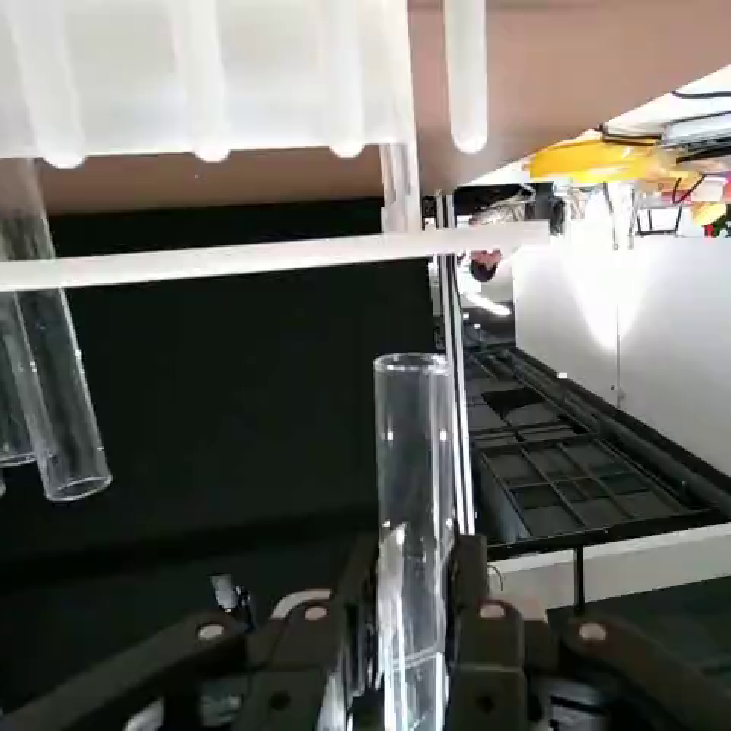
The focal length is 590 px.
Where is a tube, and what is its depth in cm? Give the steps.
Position in the image: (414, 448)
Opposite edges: (380, 542), (451, 541)
Size in the image = √((451 - 380)² + (542 - 541)²) = 71 px
True size ≈ 1.7 cm
Depth = focal length × true size / size in the image = 590 × 1.7 / 71 = 14.1 cm
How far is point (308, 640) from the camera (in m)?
0.100
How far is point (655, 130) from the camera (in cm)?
64.7
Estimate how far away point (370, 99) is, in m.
0.154
